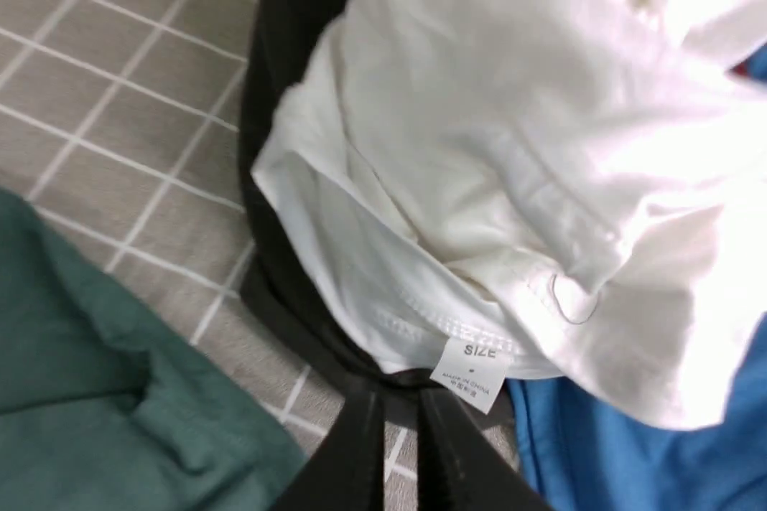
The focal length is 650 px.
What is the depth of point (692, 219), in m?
0.19
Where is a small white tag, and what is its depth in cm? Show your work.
Pixel: (471, 368)
Edge pixels: (442, 357), (501, 386)
Apparent size = sqrt((501 - 442)^2 + (386 - 357)^2) = 66 px
Real size ≈ 2.3 cm
Distance from the camera = focal length * real size / apparent size = 650 * 2.3 / 66 = 22.7 cm
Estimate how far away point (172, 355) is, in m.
0.25
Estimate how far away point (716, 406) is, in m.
0.21
